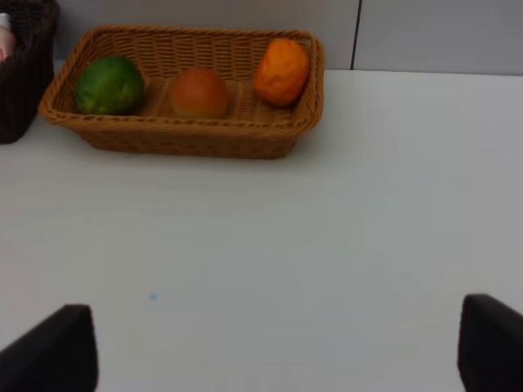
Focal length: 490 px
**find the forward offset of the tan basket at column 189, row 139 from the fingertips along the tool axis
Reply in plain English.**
The remaining forward travel before the fingers are even with the tan basket is 41.1 cm.

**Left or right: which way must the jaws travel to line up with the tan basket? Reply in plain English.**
With respect to the fingers, the tan basket is located on the left.

